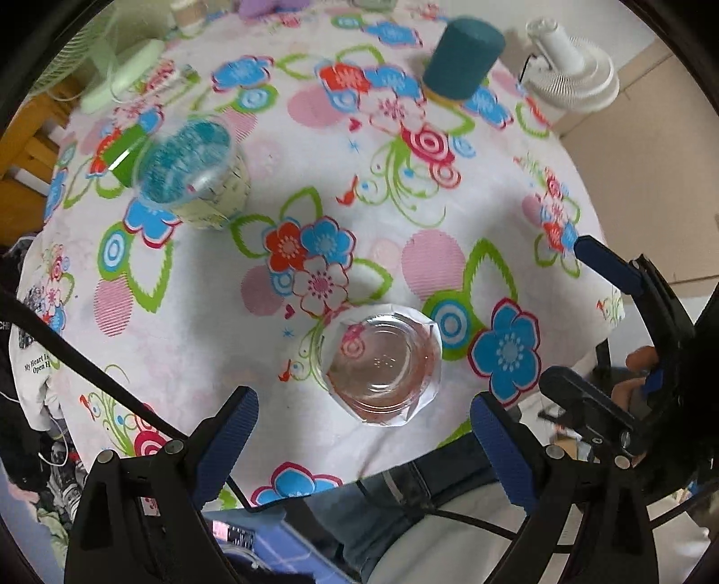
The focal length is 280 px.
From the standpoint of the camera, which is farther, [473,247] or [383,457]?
[473,247]

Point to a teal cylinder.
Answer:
(462,59)

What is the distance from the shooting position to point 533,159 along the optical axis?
241mm

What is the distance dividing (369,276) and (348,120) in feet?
0.505

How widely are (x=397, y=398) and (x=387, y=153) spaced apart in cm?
20.1

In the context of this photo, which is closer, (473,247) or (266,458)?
(266,458)

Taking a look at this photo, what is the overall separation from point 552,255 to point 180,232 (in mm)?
354

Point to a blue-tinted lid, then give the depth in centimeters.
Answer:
(198,173), 18.2 centimeters

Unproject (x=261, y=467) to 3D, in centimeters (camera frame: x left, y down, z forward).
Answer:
(8.0, 12.3, 18.5)

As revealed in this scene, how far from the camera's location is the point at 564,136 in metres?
0.794

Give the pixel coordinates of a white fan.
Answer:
(570, 68)

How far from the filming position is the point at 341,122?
21.1cm

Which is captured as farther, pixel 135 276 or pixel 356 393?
pixel 135 276

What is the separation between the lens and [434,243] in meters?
0.215

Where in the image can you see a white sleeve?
(31, 386)

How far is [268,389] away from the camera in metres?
0.191

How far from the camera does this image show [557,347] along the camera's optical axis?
0.228 metres

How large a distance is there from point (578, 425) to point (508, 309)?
16.1 centimetres

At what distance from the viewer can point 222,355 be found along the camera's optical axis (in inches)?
7.39

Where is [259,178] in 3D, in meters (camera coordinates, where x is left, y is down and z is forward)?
(0.085, -0.112, 0.199)

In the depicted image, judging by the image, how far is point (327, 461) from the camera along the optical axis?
0.633 ft
